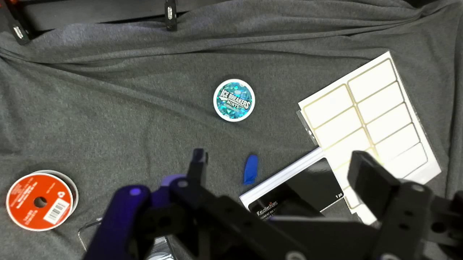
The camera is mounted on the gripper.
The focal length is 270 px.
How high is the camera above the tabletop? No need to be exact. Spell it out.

four hundred eighty-seven millimetres

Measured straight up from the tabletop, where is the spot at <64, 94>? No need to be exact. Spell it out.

zero millimetres

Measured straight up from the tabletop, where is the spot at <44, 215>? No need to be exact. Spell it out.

twenty-five millimetres

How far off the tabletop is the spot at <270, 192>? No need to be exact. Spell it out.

sixteen millimetres

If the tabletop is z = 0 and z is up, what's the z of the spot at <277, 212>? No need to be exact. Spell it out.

thirty-one millimetres

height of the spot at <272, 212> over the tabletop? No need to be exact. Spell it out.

twenty millimetres

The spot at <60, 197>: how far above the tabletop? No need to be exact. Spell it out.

twenty-three millimetres

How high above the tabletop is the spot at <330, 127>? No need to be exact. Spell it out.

zero millimetres

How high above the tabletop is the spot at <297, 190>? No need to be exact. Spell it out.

fifteen millimetres

